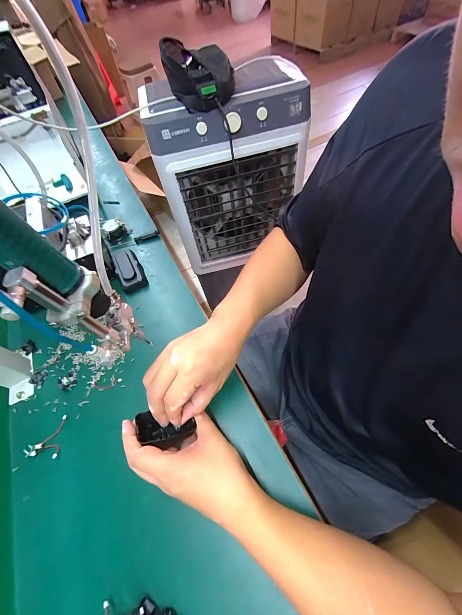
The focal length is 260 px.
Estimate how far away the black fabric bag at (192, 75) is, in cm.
62.8
